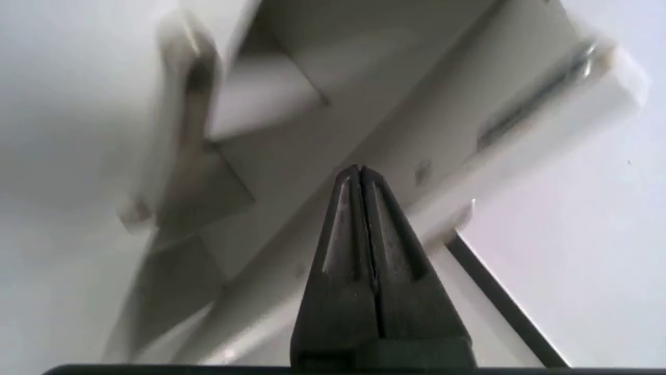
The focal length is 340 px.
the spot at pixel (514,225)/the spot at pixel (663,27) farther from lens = the spot at pixel (514,225)
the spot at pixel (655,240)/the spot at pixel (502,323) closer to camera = the spot at pixel (655,240)
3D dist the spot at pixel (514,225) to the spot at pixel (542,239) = 3.2 inches
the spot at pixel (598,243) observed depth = 35.8 inches
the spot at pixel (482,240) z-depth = 42.8 inches
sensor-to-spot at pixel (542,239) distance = 38.8 inches
